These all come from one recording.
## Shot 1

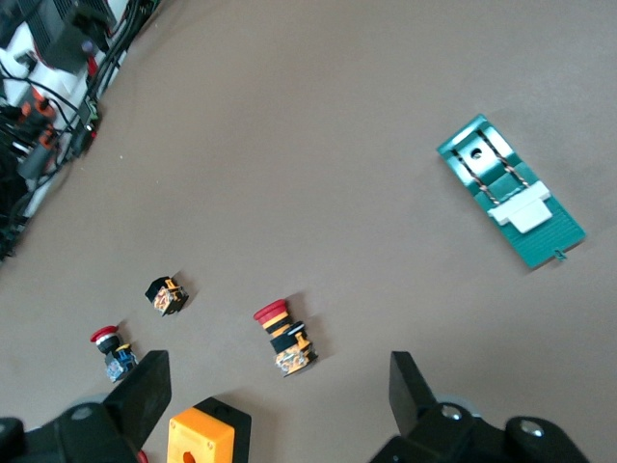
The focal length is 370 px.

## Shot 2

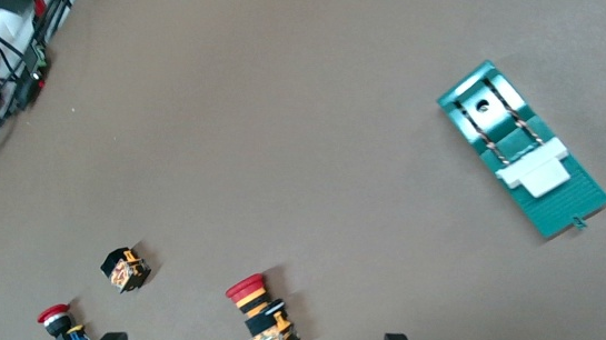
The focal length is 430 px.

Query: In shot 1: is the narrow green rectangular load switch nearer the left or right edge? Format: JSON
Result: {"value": "right"}
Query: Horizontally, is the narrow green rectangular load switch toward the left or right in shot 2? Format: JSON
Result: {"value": "right"}
